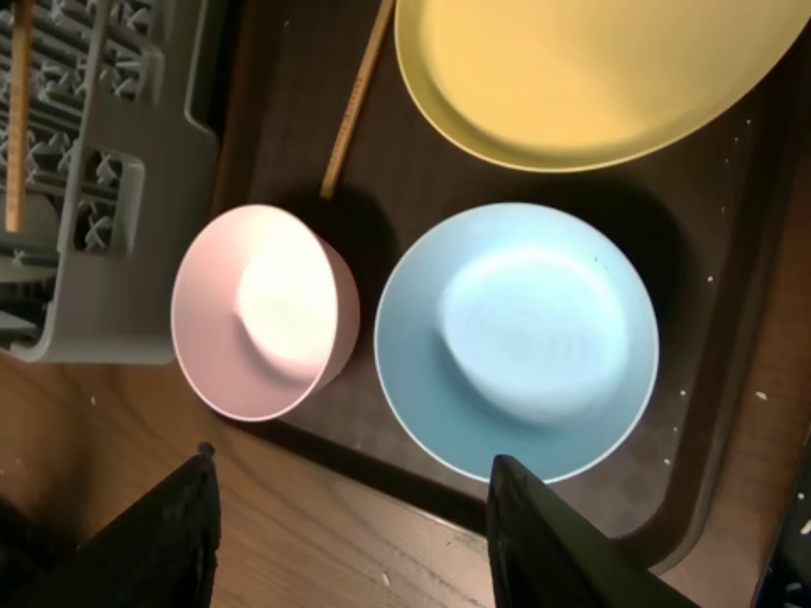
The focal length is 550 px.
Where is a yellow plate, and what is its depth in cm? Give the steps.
Pixel: (560, 85)
Edge pixels: (408, 86), (754, 86)
Apparent size = 754 - 408 = 346 px
Actual size: about 15.3 cm
Distance from the camera = focal length * actual size / apparent size = 550 * 15.3 / 346 = 24.3 cm
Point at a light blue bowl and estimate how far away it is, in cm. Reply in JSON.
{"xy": [517, 335], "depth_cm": 27.2}
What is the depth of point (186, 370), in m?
0.317
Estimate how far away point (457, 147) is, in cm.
29.6
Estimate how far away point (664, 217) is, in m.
0.244
